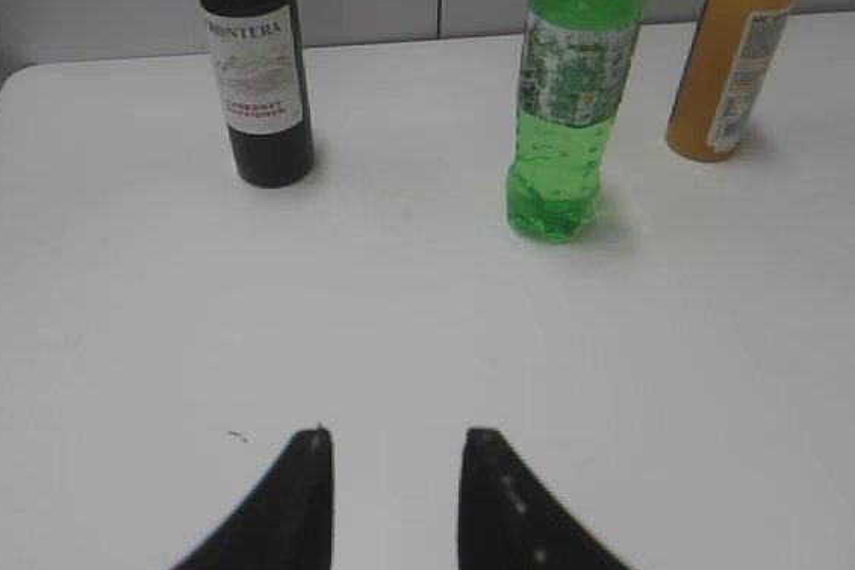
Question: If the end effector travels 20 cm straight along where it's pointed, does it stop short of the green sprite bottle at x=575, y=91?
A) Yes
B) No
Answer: A) Yes

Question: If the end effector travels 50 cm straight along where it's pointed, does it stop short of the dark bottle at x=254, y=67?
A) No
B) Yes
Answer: A) No

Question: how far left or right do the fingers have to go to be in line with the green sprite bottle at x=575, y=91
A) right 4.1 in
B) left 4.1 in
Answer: A) right 4.1 in

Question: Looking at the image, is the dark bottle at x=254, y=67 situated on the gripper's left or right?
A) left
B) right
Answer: A) left

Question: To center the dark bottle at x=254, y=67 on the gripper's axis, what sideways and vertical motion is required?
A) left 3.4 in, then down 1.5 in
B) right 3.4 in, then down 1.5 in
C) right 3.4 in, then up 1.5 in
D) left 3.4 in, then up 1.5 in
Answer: D) left 3.4 in, then up 1.5 in

